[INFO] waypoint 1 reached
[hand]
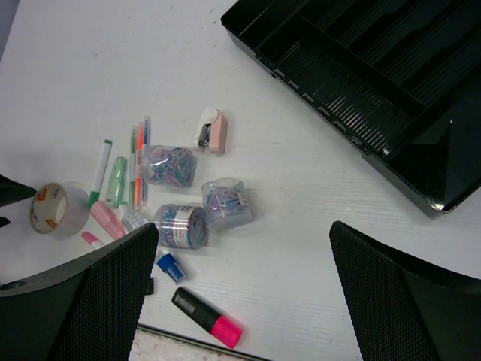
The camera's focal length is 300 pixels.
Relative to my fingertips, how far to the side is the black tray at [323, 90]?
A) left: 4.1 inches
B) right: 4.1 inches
B

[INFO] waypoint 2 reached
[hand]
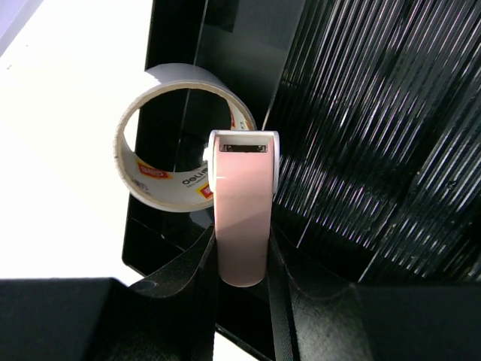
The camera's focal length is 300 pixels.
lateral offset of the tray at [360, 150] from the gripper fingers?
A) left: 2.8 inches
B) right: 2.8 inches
B

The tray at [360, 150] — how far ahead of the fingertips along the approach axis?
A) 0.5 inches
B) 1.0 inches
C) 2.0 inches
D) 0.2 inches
C

